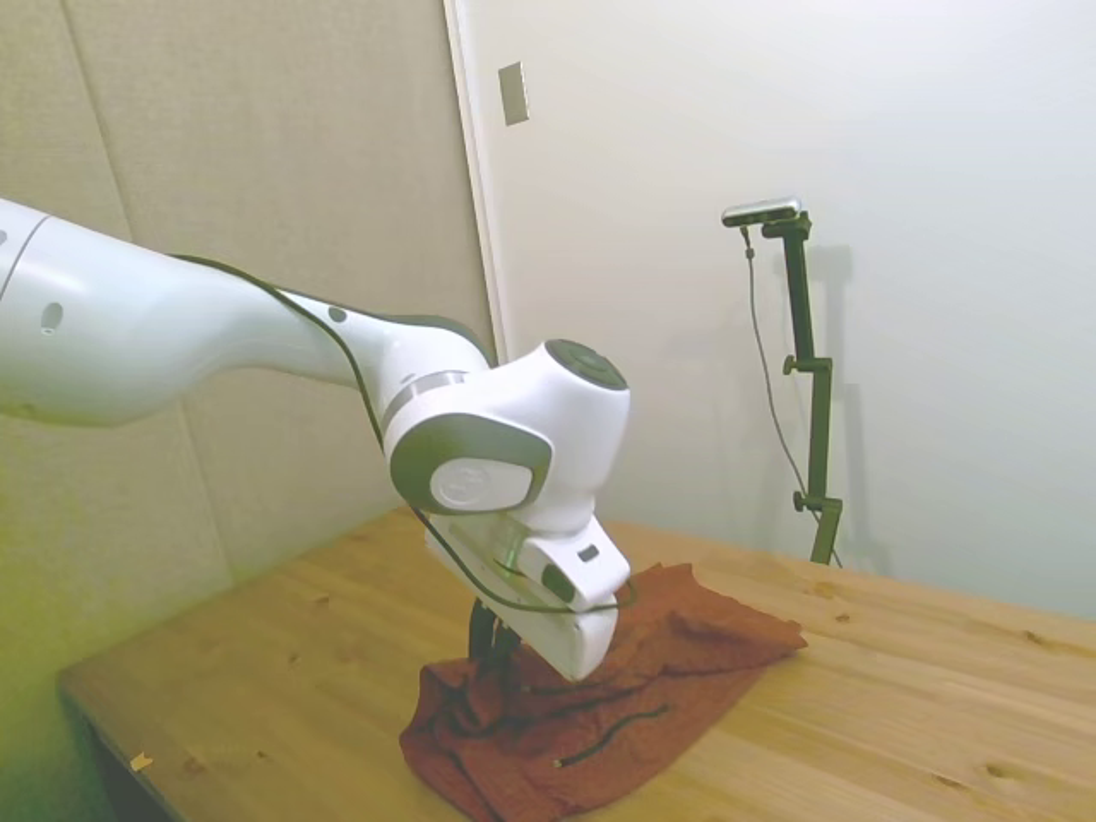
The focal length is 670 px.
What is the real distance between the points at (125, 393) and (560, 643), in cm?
36.9
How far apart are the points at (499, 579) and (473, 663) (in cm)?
11.6
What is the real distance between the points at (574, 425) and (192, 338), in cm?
24.8
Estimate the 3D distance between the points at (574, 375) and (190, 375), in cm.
24.0
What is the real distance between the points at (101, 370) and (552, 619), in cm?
37.0
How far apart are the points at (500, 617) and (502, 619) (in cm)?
0.2
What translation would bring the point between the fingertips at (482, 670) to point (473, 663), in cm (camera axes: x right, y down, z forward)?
-0.7, -1.1, -1.1
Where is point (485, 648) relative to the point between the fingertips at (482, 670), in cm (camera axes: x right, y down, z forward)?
0.5, -2.8, -1.7
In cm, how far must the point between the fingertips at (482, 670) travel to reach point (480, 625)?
6.1
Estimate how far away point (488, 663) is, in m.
0.632
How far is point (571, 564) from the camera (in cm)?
52.1
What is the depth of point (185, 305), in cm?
37.1
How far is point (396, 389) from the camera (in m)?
0.492
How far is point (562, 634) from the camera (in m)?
0.552
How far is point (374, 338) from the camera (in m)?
0.521
